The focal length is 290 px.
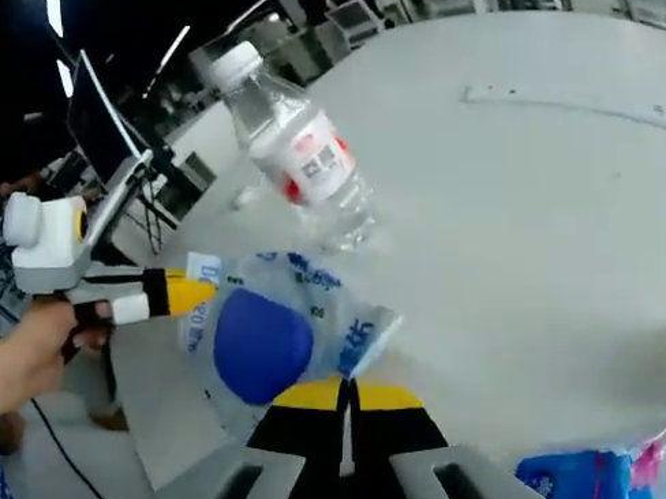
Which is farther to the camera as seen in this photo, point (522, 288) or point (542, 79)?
point (542, 79)

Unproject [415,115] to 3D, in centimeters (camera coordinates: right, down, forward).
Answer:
(10.2, -16.8, 32.2)

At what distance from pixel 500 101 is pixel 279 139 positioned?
26.8 cm

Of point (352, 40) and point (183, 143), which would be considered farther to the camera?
point (352, 40)

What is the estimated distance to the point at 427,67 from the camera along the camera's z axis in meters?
0.41

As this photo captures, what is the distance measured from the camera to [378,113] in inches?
14.53

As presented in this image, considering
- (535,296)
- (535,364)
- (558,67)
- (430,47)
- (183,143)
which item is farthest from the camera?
(183,143)

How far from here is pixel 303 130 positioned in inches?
6.40

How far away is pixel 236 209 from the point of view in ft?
1.33

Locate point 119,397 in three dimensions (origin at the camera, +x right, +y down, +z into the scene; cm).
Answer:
(-32.0, 21.8, 29.7)

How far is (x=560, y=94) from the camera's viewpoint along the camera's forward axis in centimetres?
21.8

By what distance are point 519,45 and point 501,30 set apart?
5.19 inches

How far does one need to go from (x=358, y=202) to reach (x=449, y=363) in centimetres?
12.7

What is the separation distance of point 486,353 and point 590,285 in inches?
3.15

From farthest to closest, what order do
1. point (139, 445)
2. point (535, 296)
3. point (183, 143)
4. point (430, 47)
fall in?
point (183, 143)
point (430, 47)
point (139, 445)
point (535, 296)

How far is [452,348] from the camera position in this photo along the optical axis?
0.496 feet

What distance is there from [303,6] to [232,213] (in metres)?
3.23

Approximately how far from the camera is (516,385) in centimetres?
11.8

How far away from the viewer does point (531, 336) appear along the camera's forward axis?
0.423 ft

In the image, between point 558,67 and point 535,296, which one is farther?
point 558,67

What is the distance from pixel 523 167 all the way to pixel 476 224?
0.244ft

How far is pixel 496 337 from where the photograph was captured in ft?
0.46

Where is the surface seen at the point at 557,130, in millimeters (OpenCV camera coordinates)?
(213, -116, 196)
